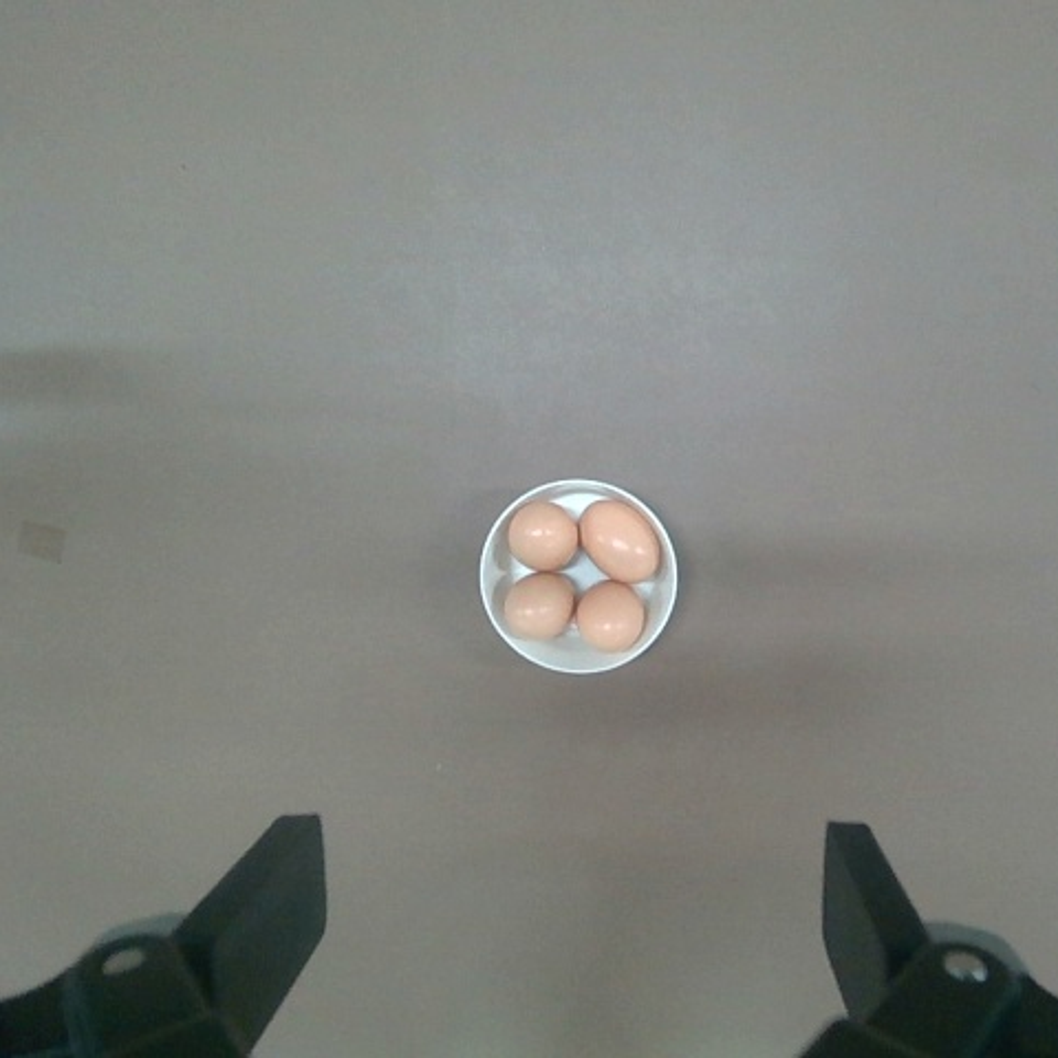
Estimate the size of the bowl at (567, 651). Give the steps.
Actual size ≈ 12.0 cm
Edges: (578, 479), (578, 673)
Size in the image = 673 − 479 = 194 px
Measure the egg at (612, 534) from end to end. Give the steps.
Actual size ≈ 5.6 cm
Edges: (586, 508), (652, 574)
Size in the image = √((652 − 586)² + (574 − 508)²) = 93 px
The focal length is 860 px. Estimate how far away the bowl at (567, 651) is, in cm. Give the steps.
Depth = focal length × actual size / size in the image = 860 × 12.0 / 194 = 53.2 cm
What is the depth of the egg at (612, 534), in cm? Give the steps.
Depth = focal length × actual size / size in the image = 860 × 5.6 / 93 = 51.8 cm
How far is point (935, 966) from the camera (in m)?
0.105
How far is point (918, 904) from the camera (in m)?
0.593
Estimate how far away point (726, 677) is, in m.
0.571
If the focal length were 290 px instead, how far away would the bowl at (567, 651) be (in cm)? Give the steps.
Depth = focal length × actual size / size in the image = 290 × 12.0 / 194 = 17.9 cm
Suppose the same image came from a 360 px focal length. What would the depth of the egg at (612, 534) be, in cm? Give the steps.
Depth = focal length × actual size / size in the image = 360 × 5.6 / 93 = 21.7 cm
